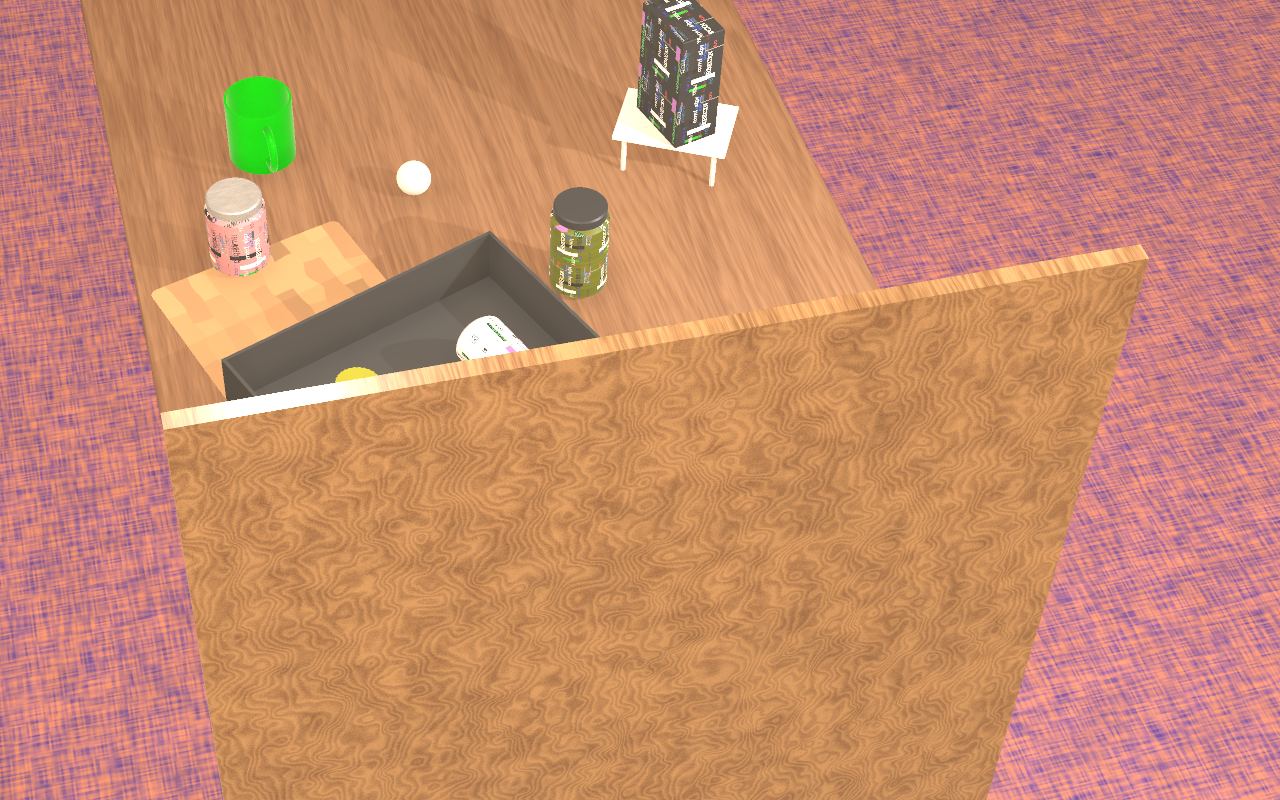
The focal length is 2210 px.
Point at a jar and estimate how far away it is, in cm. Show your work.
Pixel: (236, 227)
Edge pixels: (231, 178), (243, 275)
Apparent size = sqrt((243 - 231)^2 + (275 - 178)^2) = 98 px
Physical size ≈ 12.1 cm
Depth = focal length * physical size / apparent size = 2210 * 12.1 / 98 = 272.9 cm
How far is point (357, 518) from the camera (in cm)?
203.2
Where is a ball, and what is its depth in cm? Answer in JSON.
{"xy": [413, 177], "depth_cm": 283.5}
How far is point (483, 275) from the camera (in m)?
2.759
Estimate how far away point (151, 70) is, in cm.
301.3
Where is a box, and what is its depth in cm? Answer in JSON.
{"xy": [680, 69], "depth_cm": 276.6}
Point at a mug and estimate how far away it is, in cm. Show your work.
Pixel: (260, 125)
Edge pixels: (255, 77), (263, 173)
Apparent size = sqrt((263 - 255)^2 + (173 - 77)^2) = 96 px
Physical size ≈ 12.8 cm
Depth = focal length * physical size / apparent size = 2210 * 12.8 / 96 = 294.7 cm
